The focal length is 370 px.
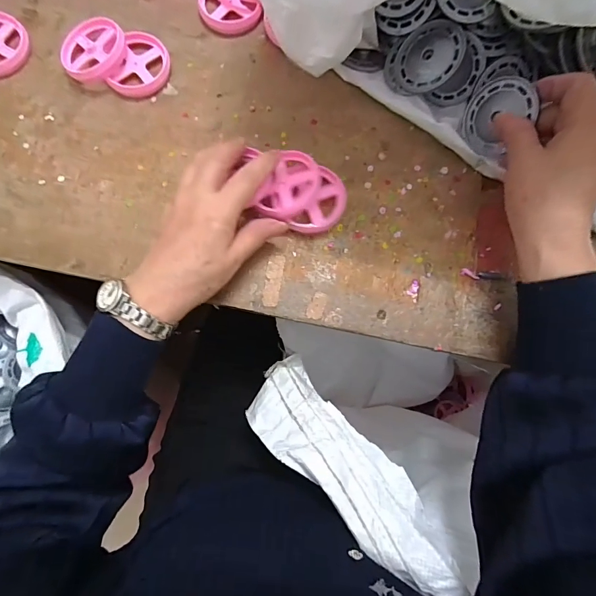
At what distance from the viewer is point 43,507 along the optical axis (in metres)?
0.25

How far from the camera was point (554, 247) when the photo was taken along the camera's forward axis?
27.6 cm

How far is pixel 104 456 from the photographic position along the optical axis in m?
0.26

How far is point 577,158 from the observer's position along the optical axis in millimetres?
271

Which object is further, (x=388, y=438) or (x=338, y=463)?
(x=388, y=438)

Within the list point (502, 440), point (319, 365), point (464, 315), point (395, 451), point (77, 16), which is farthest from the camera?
point (319, 365)

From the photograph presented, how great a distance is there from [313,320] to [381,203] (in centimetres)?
12.9

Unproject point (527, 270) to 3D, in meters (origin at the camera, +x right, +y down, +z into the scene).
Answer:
(0.171, -0.019, 0.289)

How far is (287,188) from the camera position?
337mm

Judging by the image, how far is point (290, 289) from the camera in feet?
1.10

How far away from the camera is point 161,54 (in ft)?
1.23

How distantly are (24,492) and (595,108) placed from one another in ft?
1.54

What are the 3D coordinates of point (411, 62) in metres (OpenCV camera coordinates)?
(0.102, -0.211, 0.355)

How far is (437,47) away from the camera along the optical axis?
0.34 metres

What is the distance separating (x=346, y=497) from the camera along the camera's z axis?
328mm

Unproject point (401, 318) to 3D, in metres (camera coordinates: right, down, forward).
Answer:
(0.091, 0.019, 0.335)

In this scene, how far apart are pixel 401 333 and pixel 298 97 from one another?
9.86 inches

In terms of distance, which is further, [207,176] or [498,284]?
[498,284]

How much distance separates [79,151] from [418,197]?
0.33m

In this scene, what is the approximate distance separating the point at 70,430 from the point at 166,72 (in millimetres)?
339

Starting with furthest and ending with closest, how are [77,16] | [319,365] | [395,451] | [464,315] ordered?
1. [319,365]
2. [395,451]
3. [77,16]
4. [464,315]

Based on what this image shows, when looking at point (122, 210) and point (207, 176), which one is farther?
point (122, 210)

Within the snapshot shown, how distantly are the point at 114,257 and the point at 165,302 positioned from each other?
97 mm
